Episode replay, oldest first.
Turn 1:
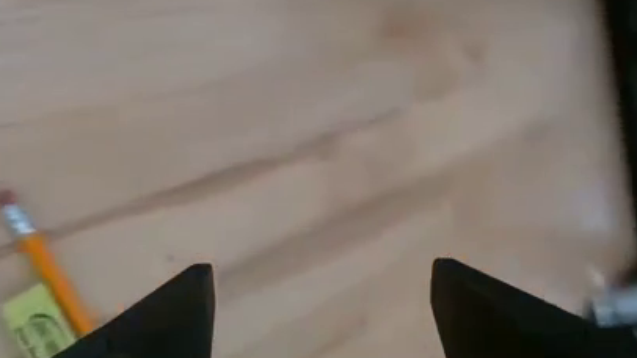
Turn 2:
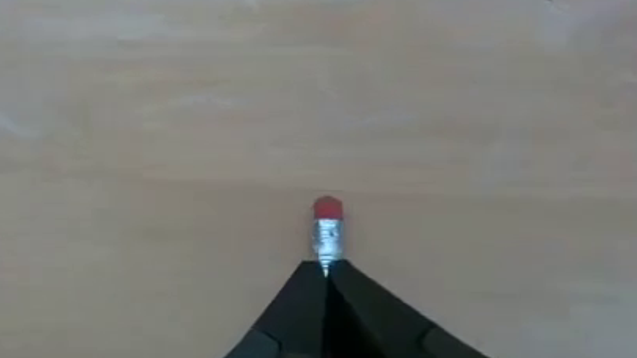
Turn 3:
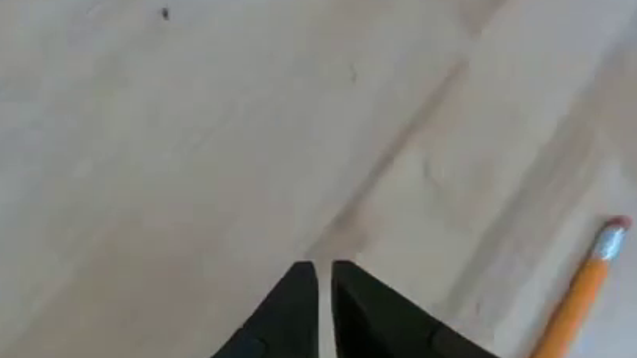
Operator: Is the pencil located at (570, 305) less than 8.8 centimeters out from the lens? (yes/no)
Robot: No
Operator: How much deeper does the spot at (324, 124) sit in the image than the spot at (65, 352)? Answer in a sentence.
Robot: The depth of the spot at (324, 124) exceeds that of the spot at (65, 352) by 3.4 centimeters.
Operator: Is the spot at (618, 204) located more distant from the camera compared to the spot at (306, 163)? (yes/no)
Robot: Yes
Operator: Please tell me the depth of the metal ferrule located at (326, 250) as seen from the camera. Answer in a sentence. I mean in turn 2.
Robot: The estimated depth of the metal ferrule located at (326, 250) from the camera is 11.5 centimeters.
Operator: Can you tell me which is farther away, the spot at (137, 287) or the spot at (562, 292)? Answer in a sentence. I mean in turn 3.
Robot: Checking the spot at (137, 287) against the spot at (562, 292), the farther from the camera turns out to be the spot at (562, 292).
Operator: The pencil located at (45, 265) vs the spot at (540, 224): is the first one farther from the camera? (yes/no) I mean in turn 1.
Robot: No
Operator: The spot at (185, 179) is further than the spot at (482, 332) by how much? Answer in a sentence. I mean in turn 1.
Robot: Subtracting the depth of the spot at (482, 332) from that of the spot at (185, 179) gives 16.0 centimeters.
